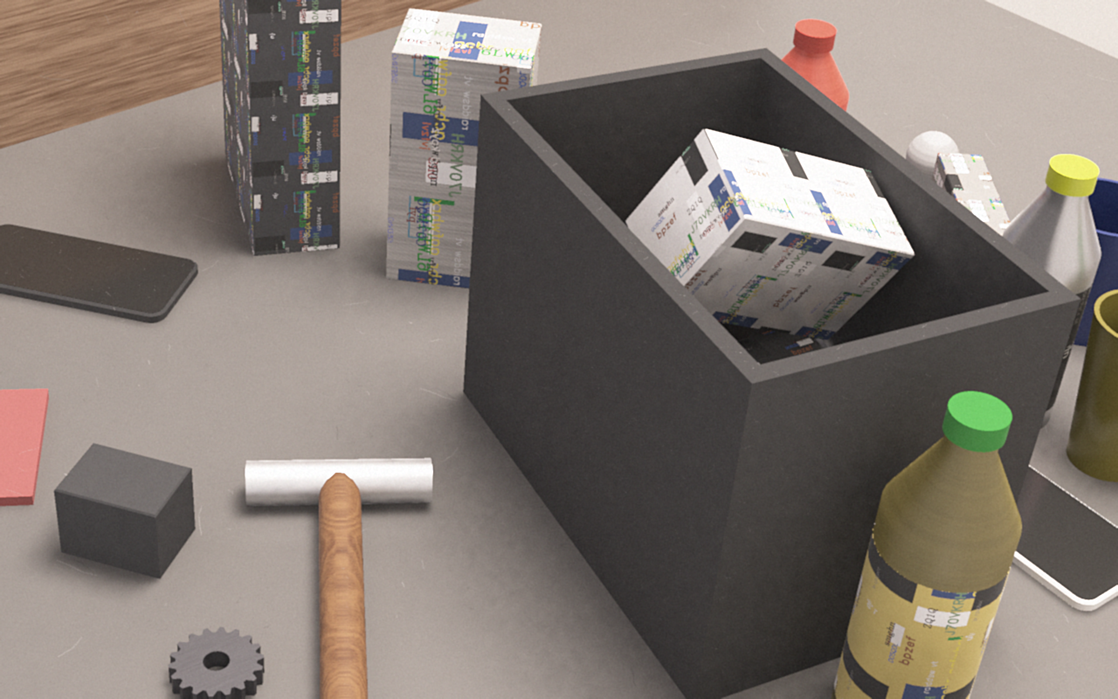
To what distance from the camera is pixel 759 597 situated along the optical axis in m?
0.896

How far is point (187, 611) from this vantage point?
0.954m

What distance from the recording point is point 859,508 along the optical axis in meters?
0.892

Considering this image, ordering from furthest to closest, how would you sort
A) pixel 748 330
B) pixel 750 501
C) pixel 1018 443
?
pixel 748 330 > pixel 1018 443 > pixel 750 501

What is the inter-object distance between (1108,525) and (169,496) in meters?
0.569

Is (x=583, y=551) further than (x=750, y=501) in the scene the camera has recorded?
Yes

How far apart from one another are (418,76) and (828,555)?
1.447 ft

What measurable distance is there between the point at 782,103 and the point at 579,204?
0.682 ft

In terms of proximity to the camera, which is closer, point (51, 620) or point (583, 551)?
point (51, 620)

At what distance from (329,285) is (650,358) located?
0.403 meters

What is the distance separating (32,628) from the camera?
934 millimetres

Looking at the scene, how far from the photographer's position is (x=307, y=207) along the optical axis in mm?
1234

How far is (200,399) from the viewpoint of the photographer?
3.631ft

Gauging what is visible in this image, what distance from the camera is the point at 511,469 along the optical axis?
1075 millimetres

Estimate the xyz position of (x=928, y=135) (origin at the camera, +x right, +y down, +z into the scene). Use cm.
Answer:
(29.9, -17.3, 139.2)

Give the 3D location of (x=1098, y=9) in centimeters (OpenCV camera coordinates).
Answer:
(107.3, -67.7, 341.3)

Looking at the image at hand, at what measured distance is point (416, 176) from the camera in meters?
1.184

